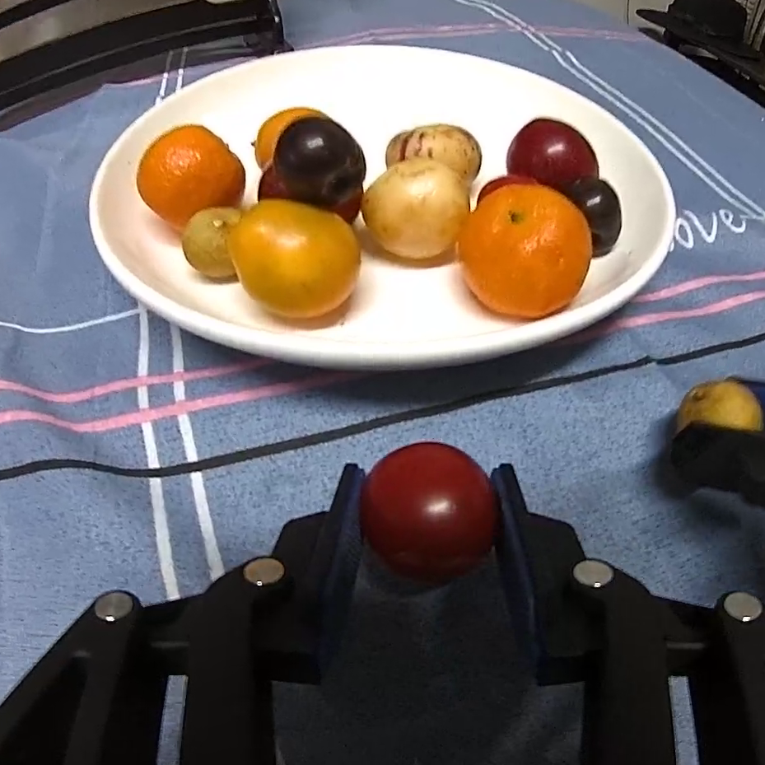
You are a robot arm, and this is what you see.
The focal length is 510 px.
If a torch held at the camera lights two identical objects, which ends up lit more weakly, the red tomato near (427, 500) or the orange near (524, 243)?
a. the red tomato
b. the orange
b. the orange
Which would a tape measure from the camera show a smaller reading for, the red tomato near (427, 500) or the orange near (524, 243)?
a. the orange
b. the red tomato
b. the red tomato
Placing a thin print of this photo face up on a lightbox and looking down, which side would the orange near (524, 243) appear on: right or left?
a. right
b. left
a. right
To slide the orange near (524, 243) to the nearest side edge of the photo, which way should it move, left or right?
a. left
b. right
b. right
